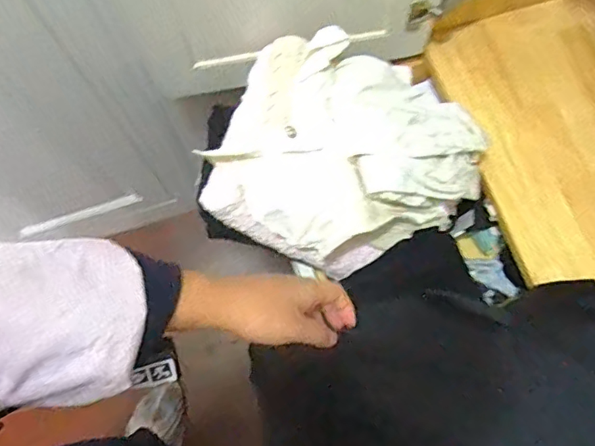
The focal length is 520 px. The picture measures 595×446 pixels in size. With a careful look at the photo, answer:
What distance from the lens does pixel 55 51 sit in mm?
655

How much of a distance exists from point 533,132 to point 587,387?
351 millimetres

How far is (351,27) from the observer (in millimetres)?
691

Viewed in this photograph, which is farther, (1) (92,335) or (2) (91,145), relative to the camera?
(2) (91,145)

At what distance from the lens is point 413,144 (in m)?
0.566

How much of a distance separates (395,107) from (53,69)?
1.480ft

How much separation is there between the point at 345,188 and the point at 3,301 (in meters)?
0.351

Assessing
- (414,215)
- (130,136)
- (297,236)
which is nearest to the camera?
(297,236)

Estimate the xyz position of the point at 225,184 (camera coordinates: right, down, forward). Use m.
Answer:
(-0.082, -0.043, 0.584)

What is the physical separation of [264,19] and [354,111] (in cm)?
19.8

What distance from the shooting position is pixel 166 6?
61.4 cm

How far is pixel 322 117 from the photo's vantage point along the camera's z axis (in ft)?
1.881

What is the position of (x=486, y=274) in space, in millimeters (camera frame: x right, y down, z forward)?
(260, 71, 710)

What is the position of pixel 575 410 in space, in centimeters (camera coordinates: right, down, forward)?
(30.4, 20.6, 56.6)

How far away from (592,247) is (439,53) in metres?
0.339

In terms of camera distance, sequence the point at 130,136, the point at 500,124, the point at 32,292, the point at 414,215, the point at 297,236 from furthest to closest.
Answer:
the point at 130,136 > the point at 500,124 > the point at 414,215 > the point at 297,236 > the point at 32,292

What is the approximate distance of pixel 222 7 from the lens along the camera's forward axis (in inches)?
25.12

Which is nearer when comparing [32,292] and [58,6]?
[32,292]

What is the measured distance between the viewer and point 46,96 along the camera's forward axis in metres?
0.721

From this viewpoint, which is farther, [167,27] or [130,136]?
[130,136]

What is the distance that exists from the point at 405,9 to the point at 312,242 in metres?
0.343

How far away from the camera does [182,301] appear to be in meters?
0.364

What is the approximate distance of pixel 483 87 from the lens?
2.414 feet
